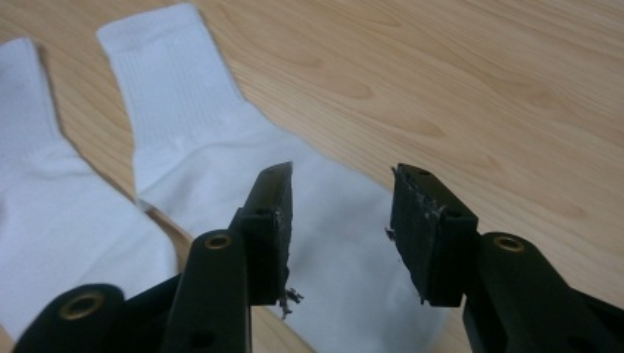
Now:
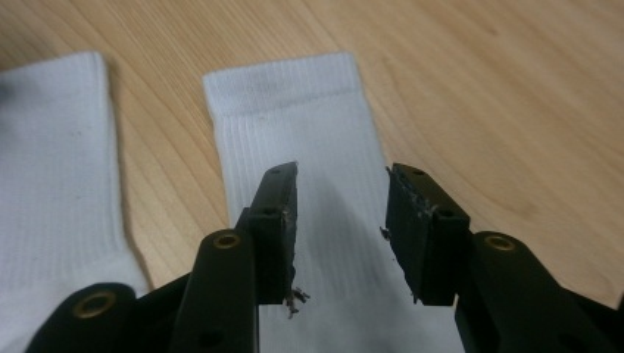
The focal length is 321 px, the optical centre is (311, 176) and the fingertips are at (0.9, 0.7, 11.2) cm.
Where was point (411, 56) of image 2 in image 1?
out of view
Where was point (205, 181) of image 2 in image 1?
[110, 94]
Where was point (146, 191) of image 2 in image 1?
[73, 110]
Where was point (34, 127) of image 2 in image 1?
out of view
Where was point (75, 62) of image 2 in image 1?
[13, 46]
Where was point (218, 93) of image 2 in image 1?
[107, 39]
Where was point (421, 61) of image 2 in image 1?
out of view
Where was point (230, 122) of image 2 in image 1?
[119, 56]
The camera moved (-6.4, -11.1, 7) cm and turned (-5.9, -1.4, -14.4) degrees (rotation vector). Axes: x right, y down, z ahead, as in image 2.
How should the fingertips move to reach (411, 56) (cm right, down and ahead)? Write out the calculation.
Same point in image 1: out of view, so can't triangulate
Estimated depth ~ 16.2 cm
Right of the camera = (x - centre x) * depth / focal length = (411 - 311) * 16.2 / 321 = 5.0 cm
Down from the camera = (y - centre y) * depth / focal length = (56 - 176) * 16.2 / 321 = -6.1 cm
Offset = (right, down, depth) - fingertips = (5.0, -6.1, 16.2) - (0.9, 0.7, 11.2) = (4.1, -6.8, 5.0) cm
Between the fingers? no
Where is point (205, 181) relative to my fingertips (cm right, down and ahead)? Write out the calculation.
Same point in image 1: (110, 94)
Lens distortion: small
Without the rotation = (110, 94) rotated by (5.9, 1.4, 14.4) degrees = (144, 11)
Parallax in y = 11 - 181 = -170 px
Pixels from centre = 11 - 176 = -165 px
Depth = (focal length * move down - pixels from centre * move ahead) / parallax = (321 * (-11.1) - (-165) * 7) / (-170) = (-3563.1 - (-1155)) / (-170) = -2408.1 / (-170) = 14.2 cm
Right of the camera = (x - centre x) * depth / focal length = (205 - 311) * 14.2 / 321 = -4.7 cm
Down from the camera = (y - centre y) * depth / focal length = (181 - 176) * 14.2 / 321 = 0.2 cm
Offset = (right, down, depth) - fingertips = (-4.7, 0.2, 14.2) - (0.9, 0.7, 11.2) = (-5.6, -0.5, 3.0) cm
Between the fingers? no
